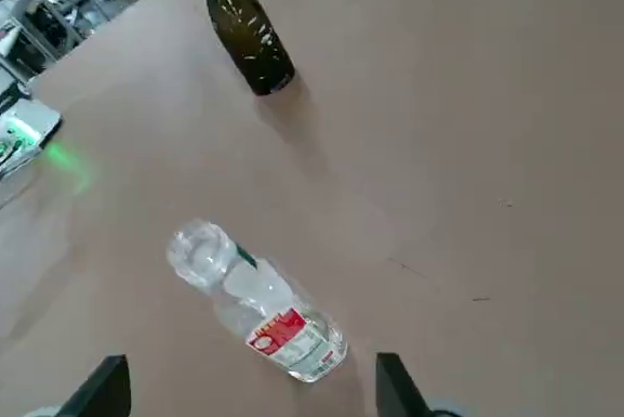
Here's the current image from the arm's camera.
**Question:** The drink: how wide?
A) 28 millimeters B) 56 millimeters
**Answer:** B)

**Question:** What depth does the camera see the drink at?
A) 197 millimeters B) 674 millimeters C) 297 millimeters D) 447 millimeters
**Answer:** C)

